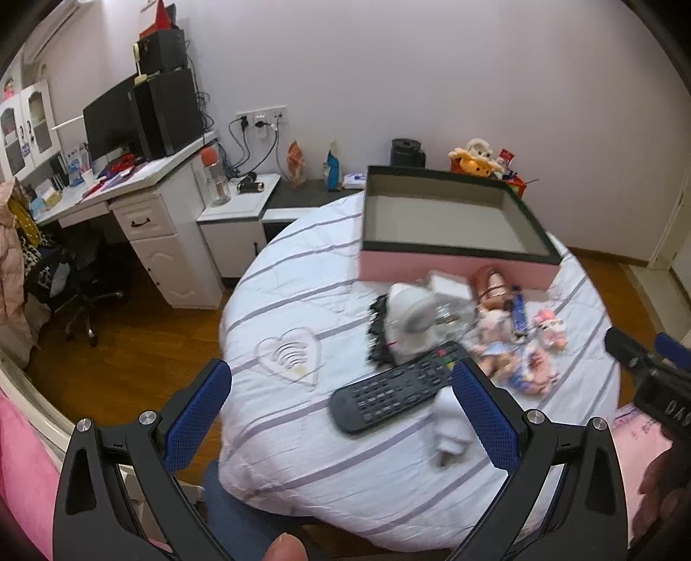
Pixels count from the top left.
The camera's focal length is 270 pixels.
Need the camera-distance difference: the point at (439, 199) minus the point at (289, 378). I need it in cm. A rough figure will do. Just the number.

22

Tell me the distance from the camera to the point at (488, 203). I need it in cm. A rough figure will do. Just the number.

45

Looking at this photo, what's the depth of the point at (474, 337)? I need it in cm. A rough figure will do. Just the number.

26

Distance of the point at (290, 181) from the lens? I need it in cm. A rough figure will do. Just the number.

123

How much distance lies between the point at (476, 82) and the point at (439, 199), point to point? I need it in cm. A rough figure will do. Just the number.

93

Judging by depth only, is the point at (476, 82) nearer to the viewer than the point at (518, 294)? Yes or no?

no

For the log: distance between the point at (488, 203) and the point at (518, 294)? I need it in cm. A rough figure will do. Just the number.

25

